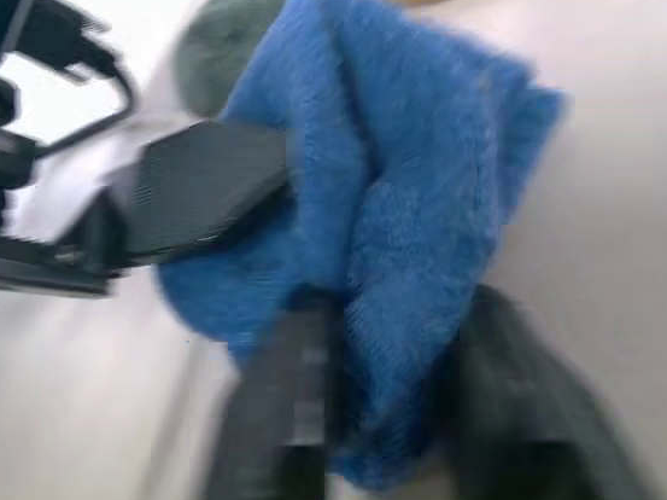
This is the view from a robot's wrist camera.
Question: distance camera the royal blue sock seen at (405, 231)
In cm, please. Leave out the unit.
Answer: 7.6

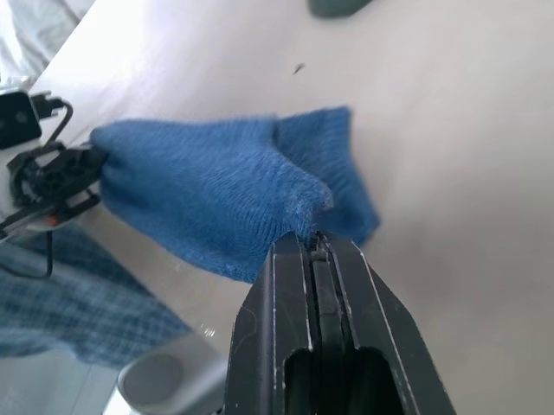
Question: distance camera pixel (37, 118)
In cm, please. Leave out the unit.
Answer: 25.6

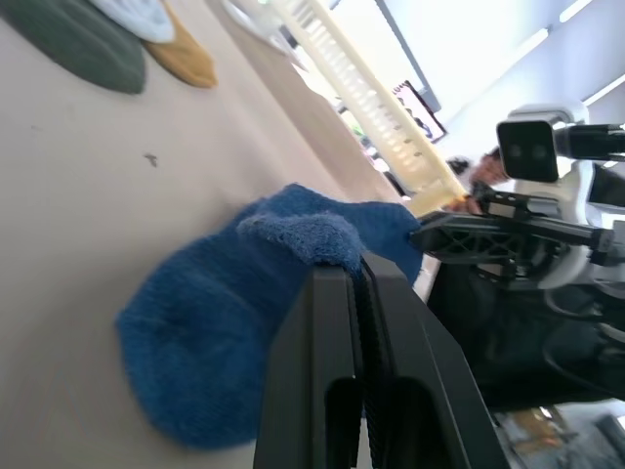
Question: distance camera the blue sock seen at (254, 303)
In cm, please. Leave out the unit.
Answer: 15.0

